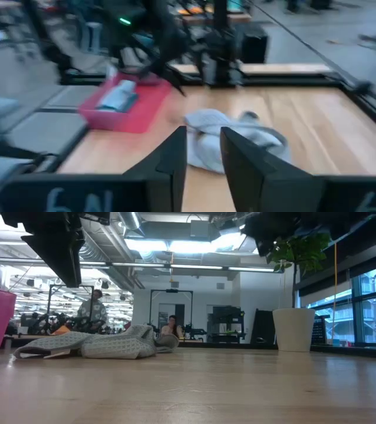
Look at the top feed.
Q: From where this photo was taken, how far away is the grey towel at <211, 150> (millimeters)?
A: 383 millimeters
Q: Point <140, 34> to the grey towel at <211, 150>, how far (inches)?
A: 10.1 inches
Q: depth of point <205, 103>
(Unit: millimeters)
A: 571 millimeters
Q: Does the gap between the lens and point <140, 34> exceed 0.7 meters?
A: no
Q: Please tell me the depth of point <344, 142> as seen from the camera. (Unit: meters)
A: 0.404 meters
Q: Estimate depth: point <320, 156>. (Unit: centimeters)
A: 37.8 centimeters
